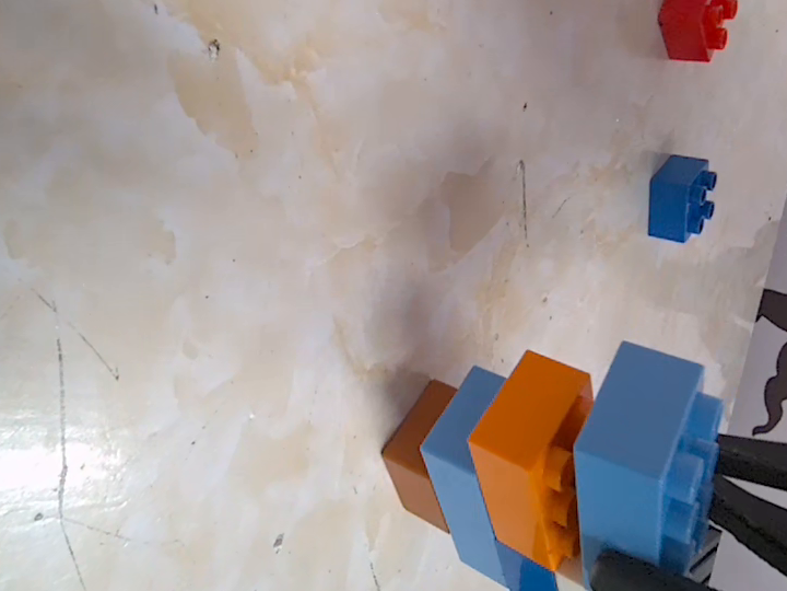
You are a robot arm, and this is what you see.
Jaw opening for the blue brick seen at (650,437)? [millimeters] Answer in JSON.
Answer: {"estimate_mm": 30}
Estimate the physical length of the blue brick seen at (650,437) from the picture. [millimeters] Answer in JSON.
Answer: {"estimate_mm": 45}
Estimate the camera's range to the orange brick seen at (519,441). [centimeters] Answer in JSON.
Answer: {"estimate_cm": 17.8}
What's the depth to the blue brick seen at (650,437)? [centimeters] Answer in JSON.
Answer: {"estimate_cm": 15.7}
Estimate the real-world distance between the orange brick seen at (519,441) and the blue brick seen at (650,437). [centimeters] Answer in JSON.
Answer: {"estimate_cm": 3.2}
